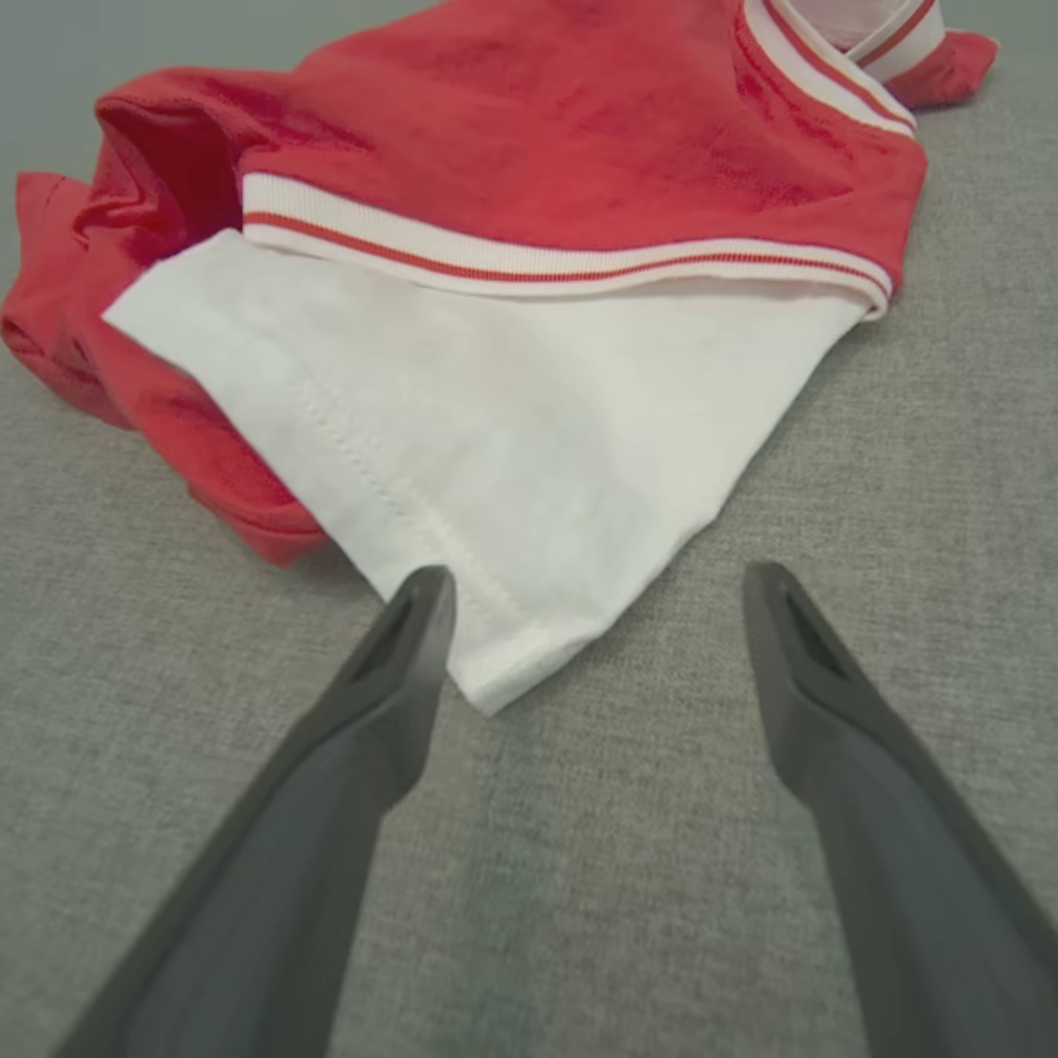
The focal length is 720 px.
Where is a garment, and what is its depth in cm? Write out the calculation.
Location: (554, 276)
Edge pixels: (265, 73), (752, 453)
Span in pixels = sqrt((752 - 265)**2 + (453 - 73)**2) = 618 px
True span ~ 14.5 cm
Distance from the camera = focal length * true span / span in pixels = 720 * 14.5 / 618 = 16.9 cm
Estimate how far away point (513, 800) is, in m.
0.12
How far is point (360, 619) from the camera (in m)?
0.15
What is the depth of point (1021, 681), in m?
0.12
